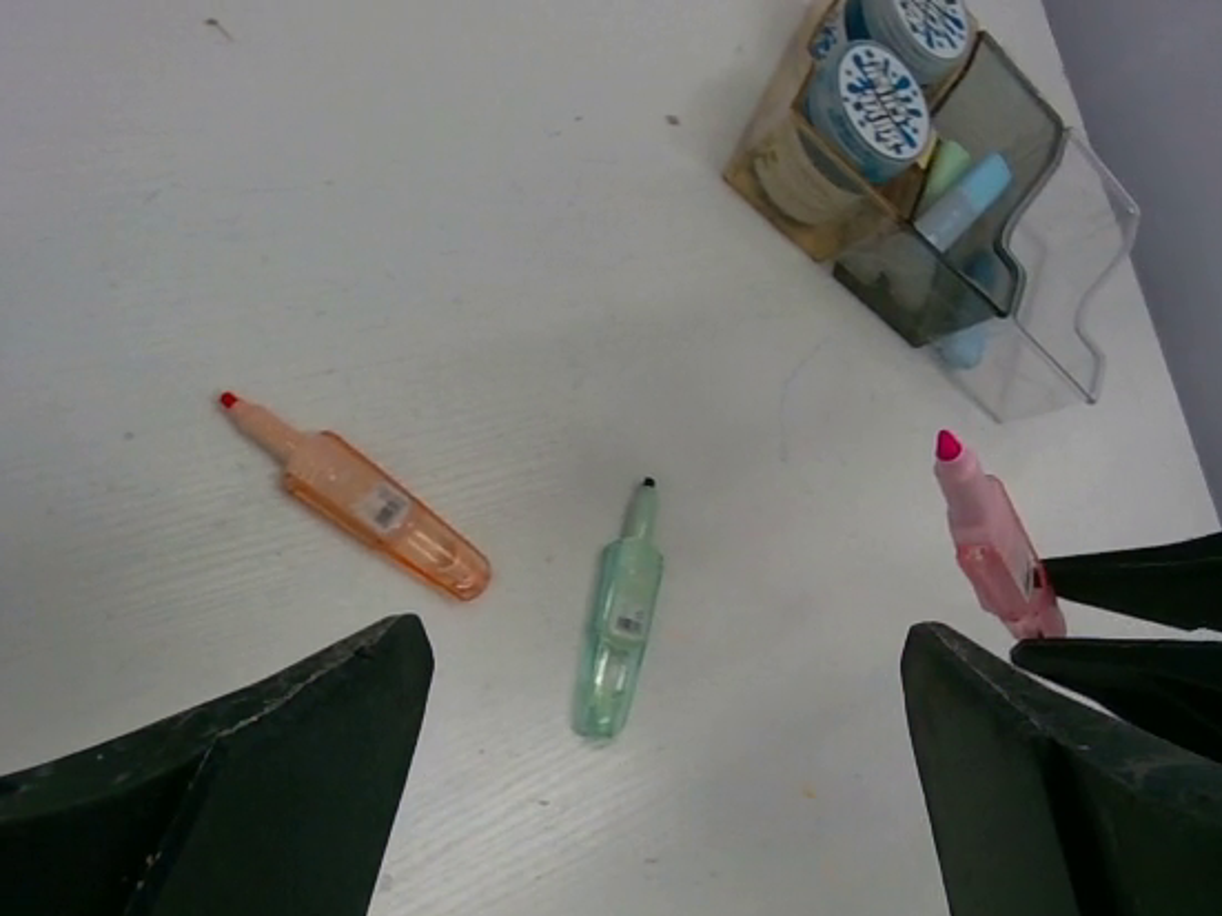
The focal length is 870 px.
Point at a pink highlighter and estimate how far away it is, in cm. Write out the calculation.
Position in the image: (999, 560)
Edges: (959, 553), (1021, 524)
Span in pixels = √((1021 - 959)² + (553 - 524)²) = 68 px
Physical span ≈ 1.8 cm
Depth = focal length · physical span / span in pixels = 870 · 1.8 / 68 = 23.0 cm
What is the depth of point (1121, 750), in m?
0.087
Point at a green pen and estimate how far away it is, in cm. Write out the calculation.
Position in the image: (624, 608)
Edges: (598, 737), (648, 477)
Span in pixels = √((648 - 598)² + (737 - 477)²) = 265 px
Physical span ≈ 11.6 cm
Depth = focal length · physical span / span in pixels = 870 · 11.6 / 265 = 38.1 cm
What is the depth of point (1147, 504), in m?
0.626
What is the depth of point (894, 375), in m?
0.503
